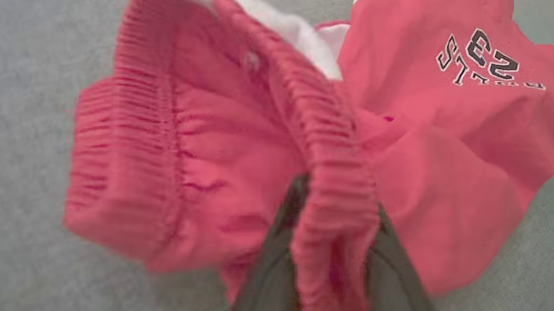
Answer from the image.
I'm trying to figure out if the spot at pixel (378, 255) or the spot at pixel (38, 235) is closer to the camera. Which?
Answer:
the spot at pixel (378, 255)
Of the spot at pixel (158, 308) and the spot at pixel (542, 225), which is a longer way from the camera?
Answer:
the spot at pixel (542, 225)
what is distance of the spot at pixel (293, 283) to the camera
[meters]
Answer:
0.070m
In this image, which is closer: the spot at pixel (511, 95) or the spot at pixel (63, 291)?
Answer:
the spot at pixel (63, 291)
